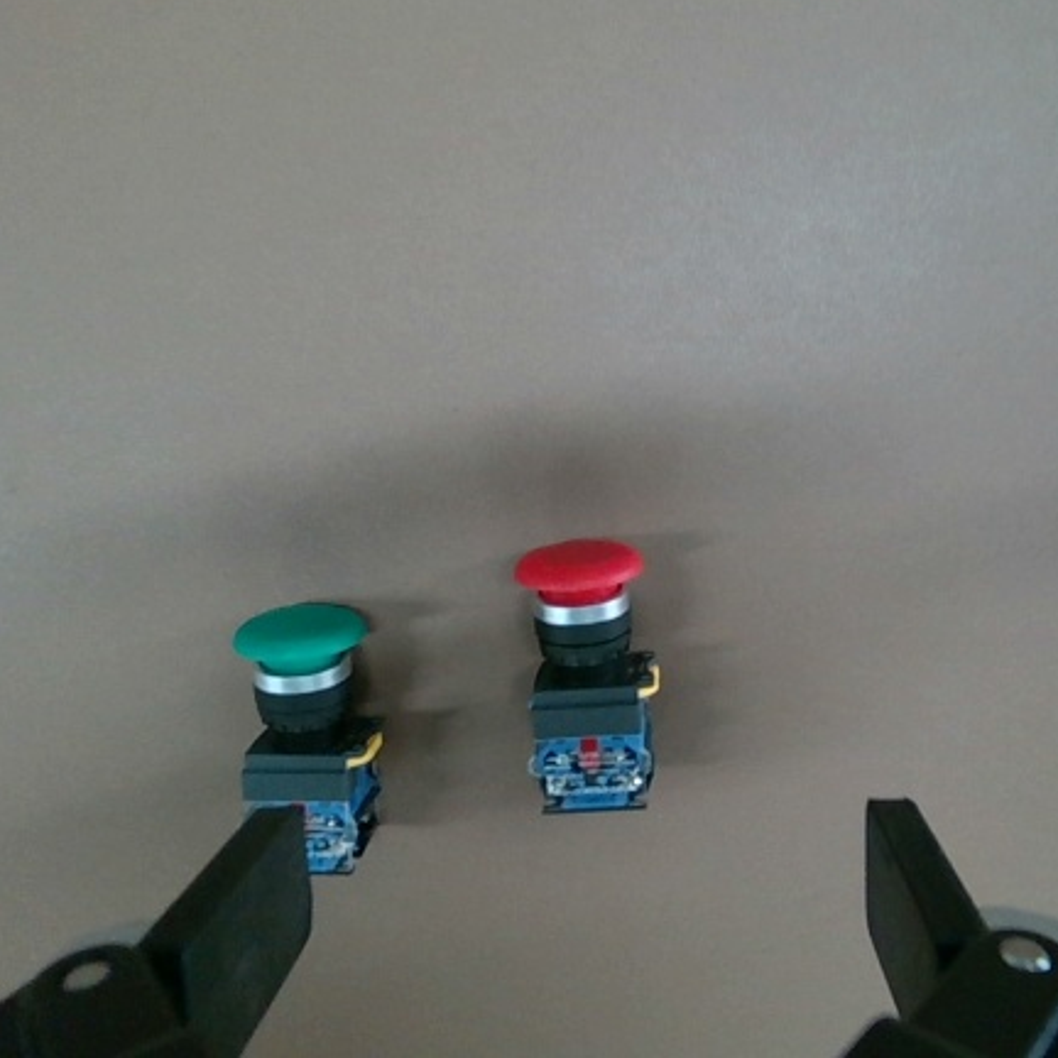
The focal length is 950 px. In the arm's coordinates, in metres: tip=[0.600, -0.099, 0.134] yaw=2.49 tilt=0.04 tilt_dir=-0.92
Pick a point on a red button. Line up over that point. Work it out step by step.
Red button: at (589, 667)
Spot straight below the gripper: (624, 627)
Error right in the image ≈ -0.011 m
Error up in the image ≈ -0.013 m
Image right, in the arm's axes = (cos(yaw), sin(yaw)) = (cos(2.49), sin(2.49)) = (-0.795, 0.606)
Image up, in the arm's axes = (-sin(yaw), cos(yaw)) = (-0.606, -0.795)
Move = error right × image right + error up × image up = -0.011 × (-0.795, 0.606) + (-0.013) × (-0.606, -0.795) = (0.017, 0.004) m
Goal = tip + move = (0.600, -0.099) + (0.017, 0.004) = (0.617, -0.095) m
Distance to move = √(0.017² + 0.004²) = 0.017 m
Lined up before the move (within 0.02 m)? 0.017 < 0.02, so yes
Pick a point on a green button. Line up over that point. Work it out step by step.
Green button: at (304, 704)
Spot straight below the gripper: (624, 627)
Error right in the image ≈ -0.098 m
Error up in the image ≈ -0.022 m
Image right, in the arm's axes = (cos(yaw), sin(yaw)) = (cos(2.49), sin(2.49)) = (-0.795, 0.606)
Image up, in the arm's axes = (-sin(yaw), cos(yaw)) = (-0.606, -0.795)
Move = error right × image right + error up × image up = -0.098 × (-0.795, 0.606) + (-0.022) × (-0.606, -0.795) = (0.091, -0.042) m
Goal = tip + move = (0.600, -0.099) + (0.091, -0.042) = (0.691, -0.141) m
Distance to move = √(0.091² + (-0.042)²) = 0.100 m
Lined up before the move (within 0.02 m)? 0.100 ≥ 0.02, so no
